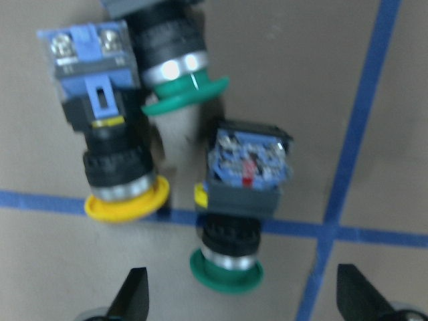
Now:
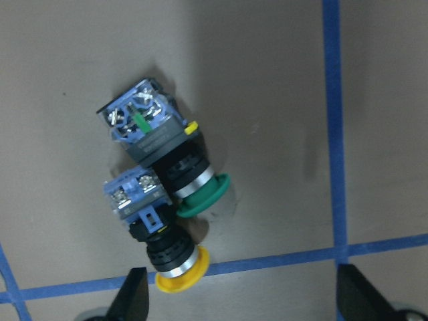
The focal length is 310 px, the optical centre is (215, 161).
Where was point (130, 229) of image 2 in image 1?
[67, 104]
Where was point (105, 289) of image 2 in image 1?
[13, 206]
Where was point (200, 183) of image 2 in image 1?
[187, 68]
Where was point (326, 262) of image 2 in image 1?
[306, 240]
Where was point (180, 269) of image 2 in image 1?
[125, 189]
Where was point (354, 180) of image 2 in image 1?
[373, 144]
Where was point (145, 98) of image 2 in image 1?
out of view
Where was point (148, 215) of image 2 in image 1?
[99, 91]
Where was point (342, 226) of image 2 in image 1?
[340, 199]
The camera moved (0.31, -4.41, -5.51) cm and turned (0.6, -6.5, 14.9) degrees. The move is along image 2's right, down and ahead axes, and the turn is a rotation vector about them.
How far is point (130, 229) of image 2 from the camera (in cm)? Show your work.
Same point in image 1: (67, 104)
Lens distortion: small
Without the rotation = (67, 104) rotated by (-0.6, 6.5, -14.9) degrees = (99, 144)
Shift in y = 144 − 229 = -85 px
Pixels from centre = 144 − 161 = -17 px
Depth = (focal length × move down − pixels from centre × move ahead) / shift = (310 × (-4.41) − (-17) × (-5.51)) / (-85) = (-1367.1 − 93.67) / (-85) = -1460.77 / (-85) = 17.2 cm
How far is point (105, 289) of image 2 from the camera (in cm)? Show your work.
Same point in image 1: (13, 206)
Lens distortion: small
Without the rotation = (13, 206) rotated by (-0.6, 6.5, -14.9) degrees = (76, 250)
Shift in y = 250 − 289 = -39 px
Pixels from centre = 250 − 161 = 89 px
Depth = (focal length × move down − pixels from centre × move ahead) / shift = (310 × (-4.41) − 89 × (-5.51)) / (-39) = (-1367.1 − (-490.39)) / (-39) = -876.71 / (-39) = 22.5 cm
